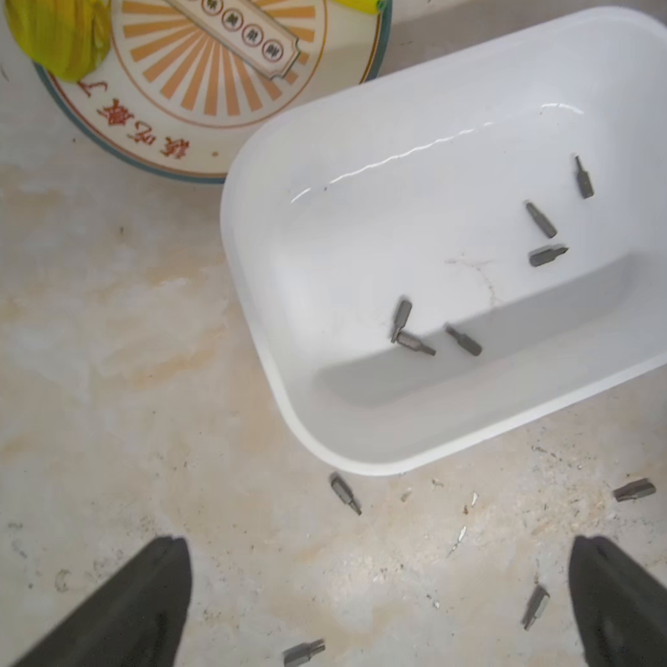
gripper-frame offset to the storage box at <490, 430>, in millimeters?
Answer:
right by 58 / down by 52 / forward by 88
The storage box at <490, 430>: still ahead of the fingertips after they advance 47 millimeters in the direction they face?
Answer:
Yes.
